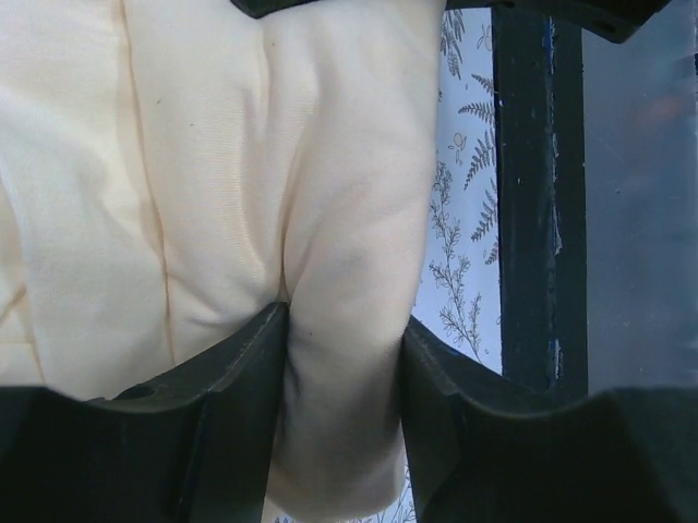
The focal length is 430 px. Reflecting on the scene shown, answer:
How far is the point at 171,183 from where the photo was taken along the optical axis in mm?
124

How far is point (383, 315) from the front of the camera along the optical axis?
0.120 m

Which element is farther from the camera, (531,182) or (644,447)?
(531,182)

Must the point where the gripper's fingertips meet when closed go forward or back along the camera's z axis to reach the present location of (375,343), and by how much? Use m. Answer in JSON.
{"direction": "back", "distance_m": 0.031}

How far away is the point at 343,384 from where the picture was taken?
0.121 meters

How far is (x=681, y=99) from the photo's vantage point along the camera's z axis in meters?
0.529

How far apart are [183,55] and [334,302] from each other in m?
0.083

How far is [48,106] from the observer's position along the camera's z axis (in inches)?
4.48

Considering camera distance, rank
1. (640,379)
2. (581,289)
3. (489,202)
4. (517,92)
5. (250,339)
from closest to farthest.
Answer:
1. (250,339)
2. (489,202)
3. (517,92)
4. (581,289)
5. (640,379)

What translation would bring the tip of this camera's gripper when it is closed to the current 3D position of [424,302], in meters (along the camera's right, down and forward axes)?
(0.045, 0.001, 0.070)

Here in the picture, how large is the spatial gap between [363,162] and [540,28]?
10.54 inches

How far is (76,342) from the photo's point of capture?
0.113m

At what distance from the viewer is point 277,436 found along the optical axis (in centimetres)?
13.2

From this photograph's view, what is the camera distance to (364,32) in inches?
4.69

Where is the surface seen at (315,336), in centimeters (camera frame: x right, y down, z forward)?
(-0.7, 2.0, 12.4)

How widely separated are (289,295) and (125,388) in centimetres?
5.4

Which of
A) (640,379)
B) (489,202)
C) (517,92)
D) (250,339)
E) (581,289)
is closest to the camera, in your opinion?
(250,339)

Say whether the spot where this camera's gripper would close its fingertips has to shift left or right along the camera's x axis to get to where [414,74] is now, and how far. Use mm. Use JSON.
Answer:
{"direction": "right", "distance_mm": 23}

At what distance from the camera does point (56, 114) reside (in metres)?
0.115

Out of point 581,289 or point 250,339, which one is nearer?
point 250,339

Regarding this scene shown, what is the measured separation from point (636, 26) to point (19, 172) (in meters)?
0.177

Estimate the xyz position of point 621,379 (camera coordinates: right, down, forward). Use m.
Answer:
(0.259, 0.105, 0.390)

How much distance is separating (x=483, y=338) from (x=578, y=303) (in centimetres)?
13.1

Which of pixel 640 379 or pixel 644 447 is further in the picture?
pixel 640 379

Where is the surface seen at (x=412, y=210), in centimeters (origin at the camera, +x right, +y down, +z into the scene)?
(2.1, -1.6, 12.3)

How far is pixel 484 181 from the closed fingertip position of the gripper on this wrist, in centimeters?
15.3

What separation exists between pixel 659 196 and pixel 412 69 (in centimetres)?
48.7
